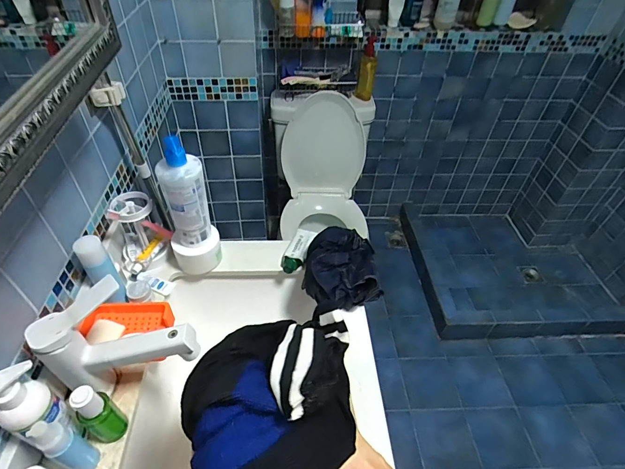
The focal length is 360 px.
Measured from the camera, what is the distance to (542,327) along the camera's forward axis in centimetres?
154.7

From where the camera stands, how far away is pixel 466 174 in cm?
192.7

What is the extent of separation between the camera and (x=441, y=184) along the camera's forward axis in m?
1.961

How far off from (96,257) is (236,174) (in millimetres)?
791

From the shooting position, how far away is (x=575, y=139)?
1.642 meters

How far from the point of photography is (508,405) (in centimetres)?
137.8

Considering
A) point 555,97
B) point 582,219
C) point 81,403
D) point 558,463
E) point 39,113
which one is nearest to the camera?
point 39,113

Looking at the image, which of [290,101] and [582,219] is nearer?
[290,101]

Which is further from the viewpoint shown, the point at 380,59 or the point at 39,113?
the point at 380,59

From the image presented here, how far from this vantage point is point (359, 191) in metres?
1.925

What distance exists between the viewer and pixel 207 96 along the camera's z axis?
108.9cm

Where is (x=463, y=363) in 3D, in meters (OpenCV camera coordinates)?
(0.602, 0.516, 1.489)

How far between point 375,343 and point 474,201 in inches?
40.78

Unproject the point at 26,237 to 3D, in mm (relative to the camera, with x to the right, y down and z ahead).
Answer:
(-378, 3, 467)

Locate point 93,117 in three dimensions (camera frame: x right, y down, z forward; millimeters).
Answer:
(-390, -209, 633)

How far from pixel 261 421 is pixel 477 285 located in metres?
1.678

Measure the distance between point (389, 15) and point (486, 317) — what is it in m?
1.259

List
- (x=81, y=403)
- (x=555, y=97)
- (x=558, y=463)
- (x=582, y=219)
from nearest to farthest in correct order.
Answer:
(x=81, y=403)
(x=558, y=463)
(x=555, y=97)
(x=582, y=219)

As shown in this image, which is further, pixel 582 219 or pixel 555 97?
pixel 582 219

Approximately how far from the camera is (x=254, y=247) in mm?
756

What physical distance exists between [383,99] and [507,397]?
129.0 cm

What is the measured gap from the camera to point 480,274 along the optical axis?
5.958 ft

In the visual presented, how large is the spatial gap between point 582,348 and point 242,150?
1598mm
